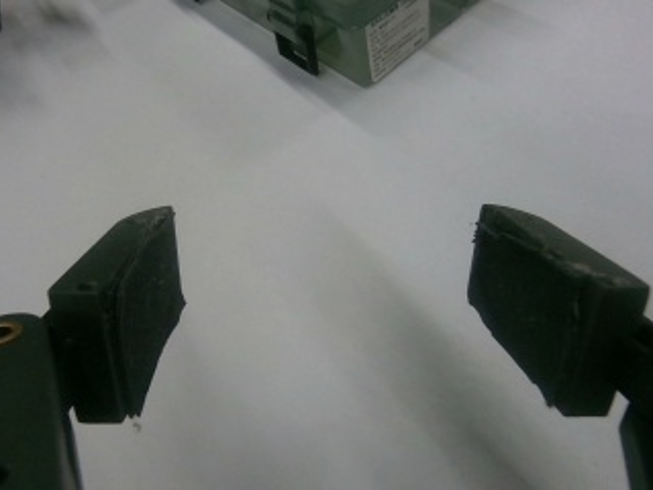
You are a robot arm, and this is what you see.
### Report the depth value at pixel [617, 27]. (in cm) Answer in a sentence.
Its depth is about 19 centimeters.

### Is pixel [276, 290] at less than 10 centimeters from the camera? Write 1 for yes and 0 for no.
0

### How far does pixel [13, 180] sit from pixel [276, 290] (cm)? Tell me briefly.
Somewhere around 17 centimeters.

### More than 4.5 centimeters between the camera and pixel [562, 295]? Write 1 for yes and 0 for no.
1

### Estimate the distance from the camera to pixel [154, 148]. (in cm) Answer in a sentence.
I'd estimate 21 centimeters.

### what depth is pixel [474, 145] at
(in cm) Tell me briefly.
17 centimeters from the camera.

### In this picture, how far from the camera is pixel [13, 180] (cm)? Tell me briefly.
About 22 centimeters.

